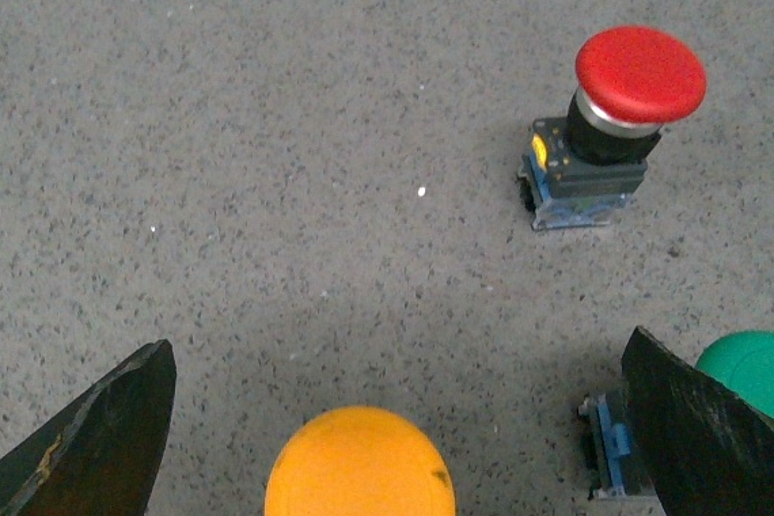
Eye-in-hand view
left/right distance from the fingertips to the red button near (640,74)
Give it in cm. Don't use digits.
Eight centimetres right
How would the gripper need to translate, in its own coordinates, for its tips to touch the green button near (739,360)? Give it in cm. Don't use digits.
Eight centimetres right; one centimetre down; one centimetre forward
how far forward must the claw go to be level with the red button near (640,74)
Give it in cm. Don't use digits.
Nine centimetres
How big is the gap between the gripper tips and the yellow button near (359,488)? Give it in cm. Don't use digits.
Three centimetres
